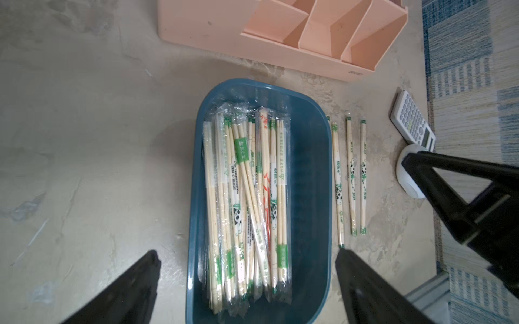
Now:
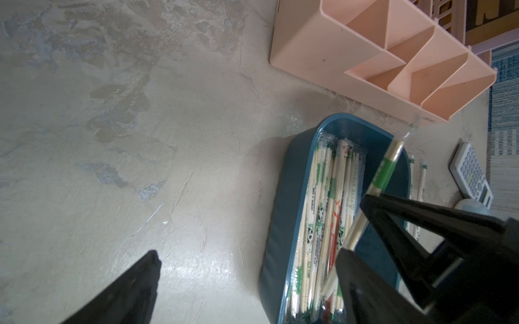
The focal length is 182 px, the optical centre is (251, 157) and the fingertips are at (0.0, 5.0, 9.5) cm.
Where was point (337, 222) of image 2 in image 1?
[268, 196]
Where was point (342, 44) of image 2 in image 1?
[217, 2]
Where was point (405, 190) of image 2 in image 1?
[328, 149]
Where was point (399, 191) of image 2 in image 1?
[324, 152]
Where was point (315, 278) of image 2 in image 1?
[252, 257]
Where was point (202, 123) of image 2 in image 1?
[82, 120]
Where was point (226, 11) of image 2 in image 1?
out of view
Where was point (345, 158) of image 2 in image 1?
[266, 128]
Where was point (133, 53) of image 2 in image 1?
out of view
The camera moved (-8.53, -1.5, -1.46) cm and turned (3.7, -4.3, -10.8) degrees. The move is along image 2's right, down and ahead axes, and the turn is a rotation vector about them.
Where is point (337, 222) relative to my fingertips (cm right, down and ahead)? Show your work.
Same point in image 1: (268, 196)
Lens distortion: small
Without the rotation = (268, 196) rotated by (-3.7, 4.3, 10.8) degrees = (273, 213)
Shift in x = 273 - 337 = -64 px
Pixels from centre = 273 - 251 = 22 px
Depth = (focal length · move right - pixels from centre · move ahead) / shift = (182 · (-8.53) - 22 · (-1.46)) / (-64) = (-1552.46 - (-32.12)) / (-64) = -1520.34 / (-64) = 23.8 cm
Right of the camera ≈ 11.3 cm
Down from the camera ≈ 8.0 cm
From the fingertips = (right, down, depth) - fingertips = (11.3, 8.0, 23.8) - (0.0, 5.0, 9.5) = (11.3, 3.0, 14.3) cm
Between the fingers? no
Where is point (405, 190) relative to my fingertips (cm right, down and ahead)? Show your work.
Same point in image 1: (328, 149)
Lens distortion: small
Without the rotation = (328, 149) rotated by (-3.7, 4.3, 10.8) degrees = (344, 177)
Shift in x = 344 - 405 = -61 px
Pixels from centre = 344 - 251 = 93 px
Depth = (focal length · move right - pixels from centre · move ahead) / shift = (182 · (-8.53) - 93 · (-1.46)) / (-61) = (-1552.46 - (-135.78)) / (-61) = -1416.68 / (-61) = 23.2 cm
Right of the camera ≈ 19.7 cm
Down from the camera ≈ 3.9 cm
From the fingertips = (right, down, depth) - fingertips = (19.7, 3.9, 23.2) - (0.0, 5.0, 9.5) = (19.7, -1.1, 13.7) cm
Between the fingers? no
